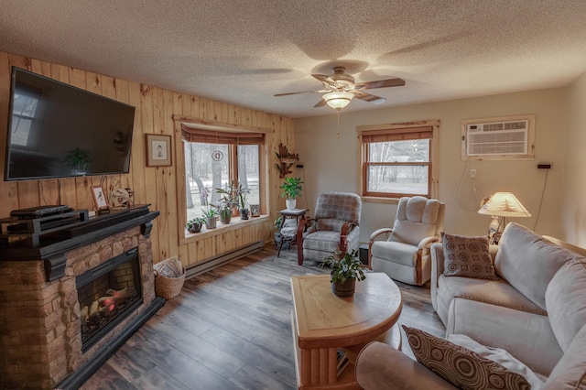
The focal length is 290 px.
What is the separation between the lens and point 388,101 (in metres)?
4.07

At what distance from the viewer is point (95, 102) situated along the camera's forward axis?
235 cm

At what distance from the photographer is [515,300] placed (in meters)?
2.04

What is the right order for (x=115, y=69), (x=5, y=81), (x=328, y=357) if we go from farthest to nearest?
1. (x=115, y=69)
2. (x=5, y=81)
3. (x=328, y=357)

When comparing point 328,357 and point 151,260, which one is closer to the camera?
point 328,357

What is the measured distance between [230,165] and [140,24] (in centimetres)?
311

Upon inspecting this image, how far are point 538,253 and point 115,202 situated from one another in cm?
353

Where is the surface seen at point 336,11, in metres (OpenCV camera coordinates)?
(0.25, -1.06, 1.66)

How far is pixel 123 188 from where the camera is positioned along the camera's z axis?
9.82ft

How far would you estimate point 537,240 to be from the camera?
221cm

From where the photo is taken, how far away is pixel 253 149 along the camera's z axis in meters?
5.08

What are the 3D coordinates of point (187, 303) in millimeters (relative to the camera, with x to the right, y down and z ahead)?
(-1132, 1161, 3070)

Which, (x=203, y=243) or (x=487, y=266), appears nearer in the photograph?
(x=487, y=266)

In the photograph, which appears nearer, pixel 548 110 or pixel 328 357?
pixel 328 357

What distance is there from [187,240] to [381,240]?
305 centimetres

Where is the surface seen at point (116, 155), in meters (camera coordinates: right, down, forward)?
(-1.65, -0.37, 2.68)

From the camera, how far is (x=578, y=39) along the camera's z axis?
6.79 feet

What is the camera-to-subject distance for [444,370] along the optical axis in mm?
1078

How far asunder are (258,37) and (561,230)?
13.6 ft

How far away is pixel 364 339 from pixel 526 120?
3623 millimetres

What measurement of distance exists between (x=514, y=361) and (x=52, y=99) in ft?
10.5

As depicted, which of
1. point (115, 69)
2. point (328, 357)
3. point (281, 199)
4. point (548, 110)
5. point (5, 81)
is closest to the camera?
point (328, 357)

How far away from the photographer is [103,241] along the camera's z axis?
93.0 inches
